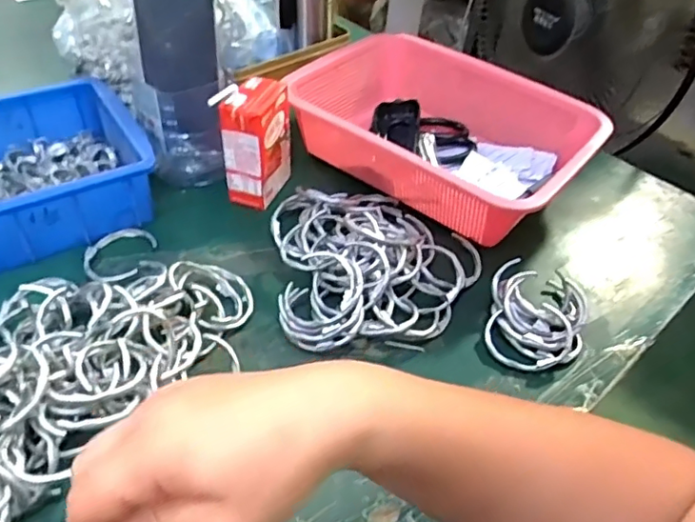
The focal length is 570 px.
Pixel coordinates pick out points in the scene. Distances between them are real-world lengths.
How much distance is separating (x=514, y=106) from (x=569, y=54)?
162 millimetres

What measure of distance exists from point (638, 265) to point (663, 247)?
4.8 cm

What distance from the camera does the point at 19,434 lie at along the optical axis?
1.154ft

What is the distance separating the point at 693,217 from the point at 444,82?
309 mm

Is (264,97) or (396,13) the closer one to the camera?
(264,97)

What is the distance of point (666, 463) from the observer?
287 mm

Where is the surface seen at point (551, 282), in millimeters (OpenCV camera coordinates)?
(182, 19, 513)

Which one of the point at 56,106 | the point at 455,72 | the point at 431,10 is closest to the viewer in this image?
the point at 56,106

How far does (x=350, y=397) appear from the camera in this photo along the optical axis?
0.23 metres

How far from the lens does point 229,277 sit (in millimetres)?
490

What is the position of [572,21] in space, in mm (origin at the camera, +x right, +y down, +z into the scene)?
(282, -300, 720)

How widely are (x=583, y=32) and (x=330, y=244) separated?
1.543ft

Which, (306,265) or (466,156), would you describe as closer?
(306,265)

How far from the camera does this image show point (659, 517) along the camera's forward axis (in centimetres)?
27.8

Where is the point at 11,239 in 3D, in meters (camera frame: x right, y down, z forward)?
(-0.278, -0.018, 0.475)

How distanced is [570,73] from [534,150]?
185mm

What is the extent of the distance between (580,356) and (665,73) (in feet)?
1.23

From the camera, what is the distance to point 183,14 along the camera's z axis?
53.1cm

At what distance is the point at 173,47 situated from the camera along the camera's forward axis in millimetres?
544

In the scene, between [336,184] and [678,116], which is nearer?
[336,184]

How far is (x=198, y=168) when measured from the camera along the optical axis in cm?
61.4

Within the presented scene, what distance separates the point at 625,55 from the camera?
0.68 m

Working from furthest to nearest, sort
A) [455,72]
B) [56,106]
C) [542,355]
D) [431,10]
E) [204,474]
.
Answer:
[431,10] → [455,72] → [56,106] → [542,355] → [204,474]
